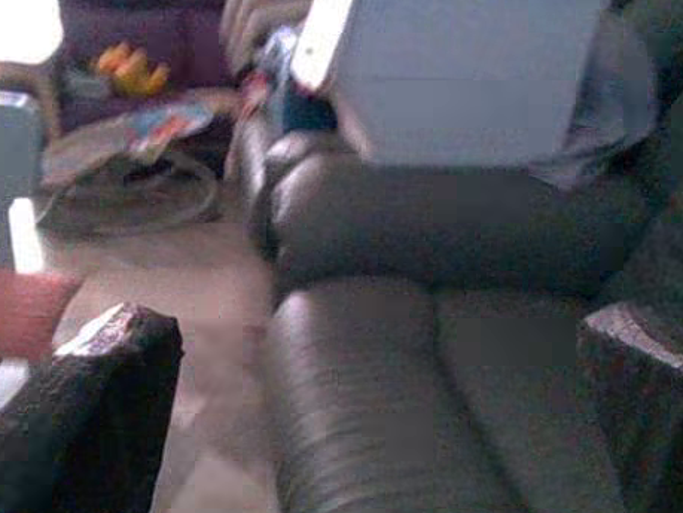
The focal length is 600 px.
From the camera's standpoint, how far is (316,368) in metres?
0.695

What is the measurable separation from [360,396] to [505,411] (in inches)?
6.26

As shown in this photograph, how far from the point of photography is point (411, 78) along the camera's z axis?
0.876m

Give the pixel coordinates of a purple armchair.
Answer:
(146, 20)

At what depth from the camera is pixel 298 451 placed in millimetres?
595

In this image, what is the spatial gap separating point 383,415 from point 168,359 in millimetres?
540

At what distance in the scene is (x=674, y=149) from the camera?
35.78 inches

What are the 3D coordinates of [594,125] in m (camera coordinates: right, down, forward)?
(0.400, -0.206, 0.968)

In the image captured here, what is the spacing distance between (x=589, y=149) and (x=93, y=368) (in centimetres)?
100.7

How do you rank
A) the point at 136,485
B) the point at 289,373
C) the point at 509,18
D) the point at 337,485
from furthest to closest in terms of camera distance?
the point at 509,18 > the point at 289,373 > the point at 337,485 > the point at 136,485

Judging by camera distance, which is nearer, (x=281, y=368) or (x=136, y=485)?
(x=136, y=485)

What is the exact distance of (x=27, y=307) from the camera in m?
0.982

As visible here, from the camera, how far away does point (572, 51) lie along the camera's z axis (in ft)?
2.933

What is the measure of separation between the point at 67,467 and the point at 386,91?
86.5 centimetres

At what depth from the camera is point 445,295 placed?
0.870 m

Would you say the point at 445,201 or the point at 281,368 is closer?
the point at 281,368

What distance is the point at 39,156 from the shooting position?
1091 millimetres

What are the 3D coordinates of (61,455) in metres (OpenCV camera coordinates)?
(-0.029, 0.021, 0.061)
